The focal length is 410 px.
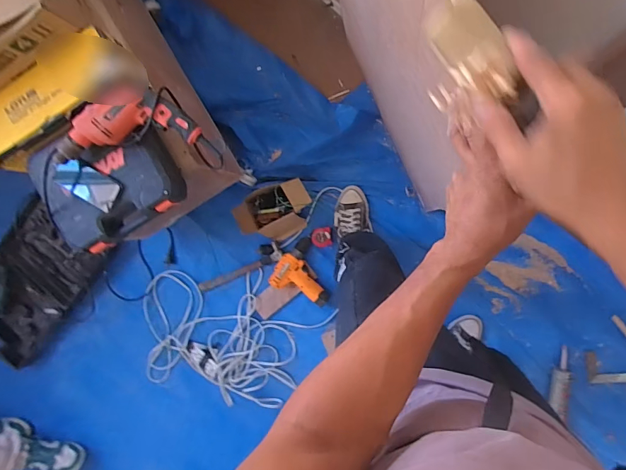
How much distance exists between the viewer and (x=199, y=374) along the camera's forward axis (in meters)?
1.416

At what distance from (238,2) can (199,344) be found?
44.18 inches

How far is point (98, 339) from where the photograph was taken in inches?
57.69

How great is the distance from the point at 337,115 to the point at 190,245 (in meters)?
0.647

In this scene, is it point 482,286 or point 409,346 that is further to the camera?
point 482,286

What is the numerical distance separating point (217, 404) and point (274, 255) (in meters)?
0.546

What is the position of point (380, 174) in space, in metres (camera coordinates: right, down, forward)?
(0.218, -0.192, 1.283)

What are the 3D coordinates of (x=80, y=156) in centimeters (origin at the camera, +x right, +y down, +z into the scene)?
(-47.5, -16.1, 87.9)

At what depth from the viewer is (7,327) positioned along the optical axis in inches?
59.19

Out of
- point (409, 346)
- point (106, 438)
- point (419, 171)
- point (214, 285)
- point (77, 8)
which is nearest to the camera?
point (409, 346)

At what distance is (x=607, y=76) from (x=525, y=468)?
0.564 metres

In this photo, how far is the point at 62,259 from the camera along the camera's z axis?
4.693ft

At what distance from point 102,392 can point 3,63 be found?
1120 mm

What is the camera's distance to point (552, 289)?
120.6cm

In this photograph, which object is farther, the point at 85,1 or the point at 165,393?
the point at 165,393

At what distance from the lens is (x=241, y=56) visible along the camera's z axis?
1307 millimetres

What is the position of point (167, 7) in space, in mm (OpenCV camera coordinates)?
(-447, -705, 1306)

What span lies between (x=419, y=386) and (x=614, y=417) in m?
1.070

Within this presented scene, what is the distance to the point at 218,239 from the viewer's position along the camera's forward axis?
1399 mm

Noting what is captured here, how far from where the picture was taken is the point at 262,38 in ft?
4.318

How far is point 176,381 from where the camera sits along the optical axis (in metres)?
1.460

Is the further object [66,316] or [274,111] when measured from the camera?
[66,316]

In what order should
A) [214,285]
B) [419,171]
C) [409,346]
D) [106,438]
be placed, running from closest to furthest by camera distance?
[409,346] → [419,171] → [214,285] → [106,438]
